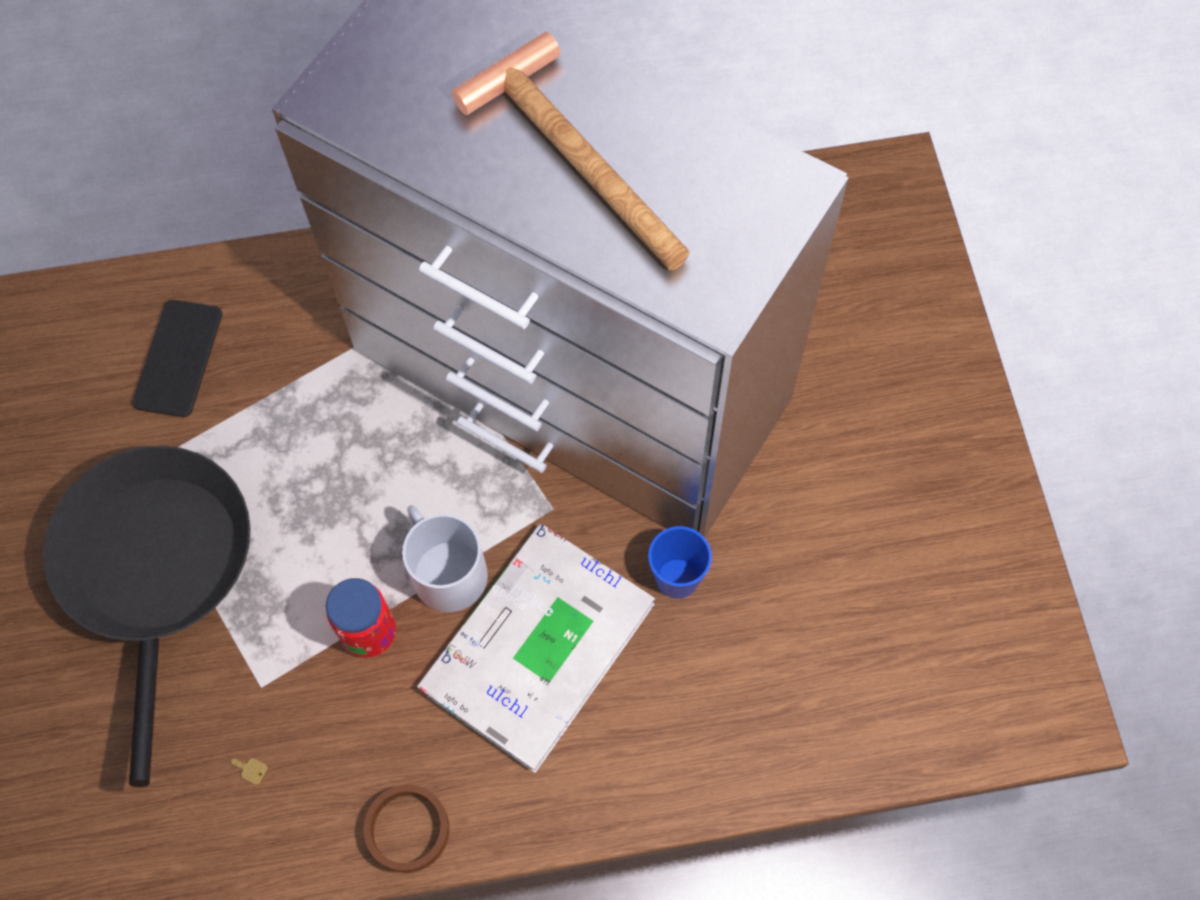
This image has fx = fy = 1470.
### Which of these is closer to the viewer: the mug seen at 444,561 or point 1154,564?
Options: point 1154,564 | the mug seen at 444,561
the mug seen at 444,561

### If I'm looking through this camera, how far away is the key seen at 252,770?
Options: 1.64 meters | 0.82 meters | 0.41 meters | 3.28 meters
1.64 meters

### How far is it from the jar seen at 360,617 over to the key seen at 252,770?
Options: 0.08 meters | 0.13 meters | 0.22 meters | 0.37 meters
0.22 meters

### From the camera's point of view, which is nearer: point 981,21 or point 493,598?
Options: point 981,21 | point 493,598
point 493,598

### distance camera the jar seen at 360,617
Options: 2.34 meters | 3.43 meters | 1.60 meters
1.60 meters

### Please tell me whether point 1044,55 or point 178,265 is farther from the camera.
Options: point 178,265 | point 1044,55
point 1044,55

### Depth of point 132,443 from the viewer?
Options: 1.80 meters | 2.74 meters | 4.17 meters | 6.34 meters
1.80 meters

